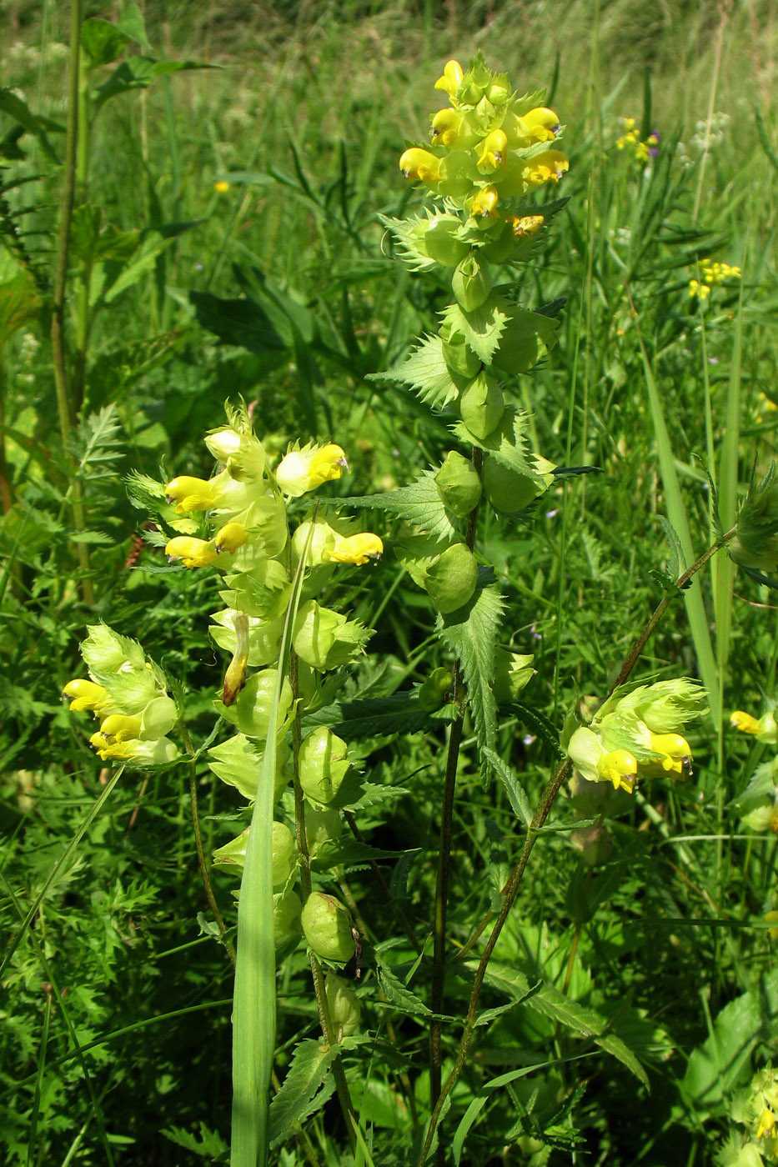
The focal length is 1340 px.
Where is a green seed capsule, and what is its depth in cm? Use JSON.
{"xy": [323, 766], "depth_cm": 26.8}
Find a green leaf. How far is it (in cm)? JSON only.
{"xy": [478, 656], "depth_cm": 27.2}
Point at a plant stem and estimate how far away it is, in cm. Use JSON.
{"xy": [444, 843], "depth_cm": 29.4}
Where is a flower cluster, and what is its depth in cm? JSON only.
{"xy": [486, 143], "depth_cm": 26.4}
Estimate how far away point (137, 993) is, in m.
0.343
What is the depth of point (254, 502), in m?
0.265
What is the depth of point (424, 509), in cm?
28.4
